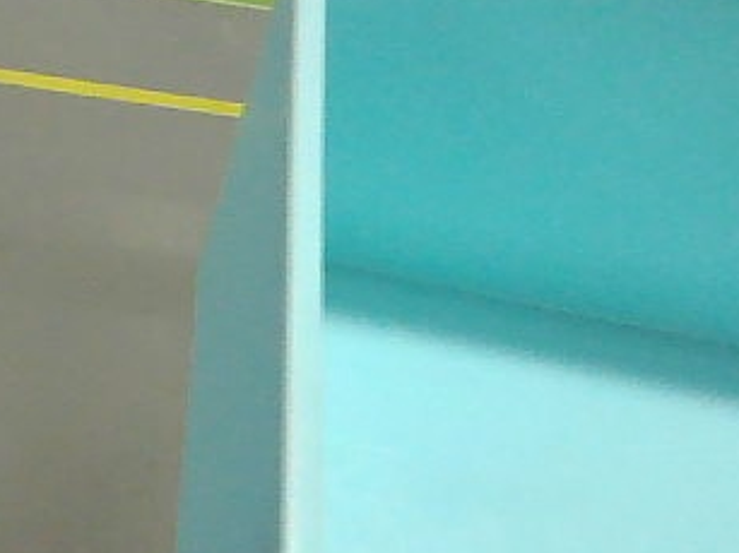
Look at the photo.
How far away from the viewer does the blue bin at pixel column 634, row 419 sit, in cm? ~26.1 centimeters
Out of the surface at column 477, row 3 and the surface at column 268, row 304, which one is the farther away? the surface at column 477, row 3
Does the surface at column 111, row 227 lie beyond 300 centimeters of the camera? no
